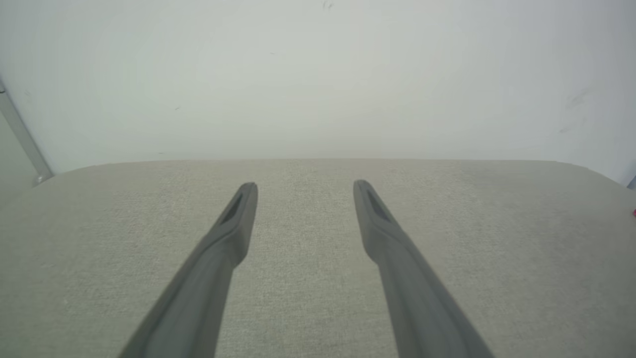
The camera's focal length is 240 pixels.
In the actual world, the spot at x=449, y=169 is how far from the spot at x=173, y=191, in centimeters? 45.5 cm
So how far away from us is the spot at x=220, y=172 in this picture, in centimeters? 39.8 cm
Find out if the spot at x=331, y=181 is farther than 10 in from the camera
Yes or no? Yes
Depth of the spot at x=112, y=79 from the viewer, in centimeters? 48.8 cm
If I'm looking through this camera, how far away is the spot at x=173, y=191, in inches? 13.4 in
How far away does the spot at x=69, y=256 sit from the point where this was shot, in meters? 0.236 m
